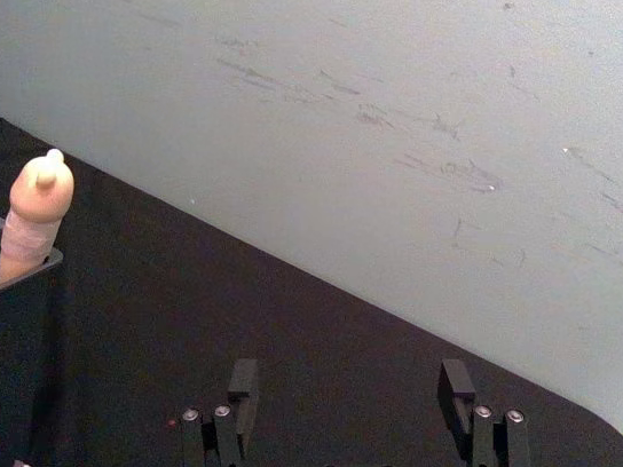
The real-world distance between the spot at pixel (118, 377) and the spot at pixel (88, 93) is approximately 316mm.
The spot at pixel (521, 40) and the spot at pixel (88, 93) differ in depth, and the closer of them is the spot at pixel (521, 40).
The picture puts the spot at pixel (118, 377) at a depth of 297mm.
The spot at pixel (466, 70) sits 352mm from the camera.
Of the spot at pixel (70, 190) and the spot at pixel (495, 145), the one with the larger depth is the spot at pixel (495, 145).
